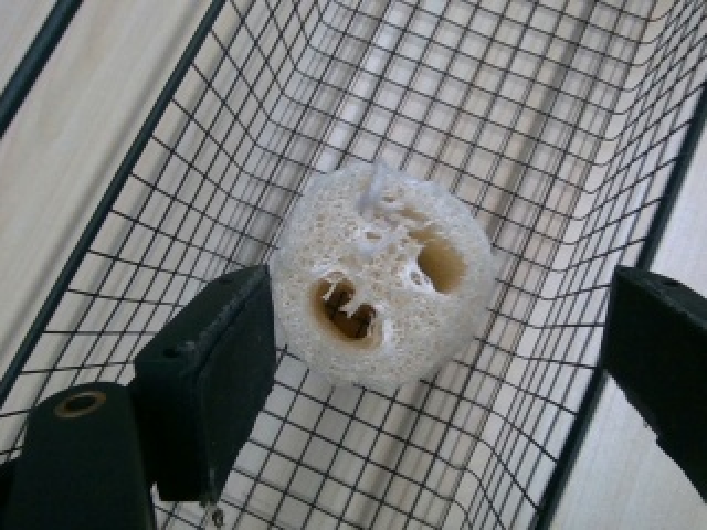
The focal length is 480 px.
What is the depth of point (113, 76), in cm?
22.2
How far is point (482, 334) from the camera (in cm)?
20.6
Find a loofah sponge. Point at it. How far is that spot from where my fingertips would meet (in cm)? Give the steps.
Where the fingertips would meet: at (438, 297), depth: about 11.4 cm
Loofah sponge: at (383, 266), depth: about 13.0 cm
Ahead = object depth - fingertip depth = 13.0 - 11.4 = 1.6 cm
Right of the fingertips: about -1.4 cm
Down from the fingertips: about -0.7 cm
Straight-line distance = sqrt(ahead^2 + right^2 + down^2) = sqrt(1.6^2 + (-1.4)^2 + (-0.7)^2) = 2.2 cm
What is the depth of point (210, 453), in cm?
6.8
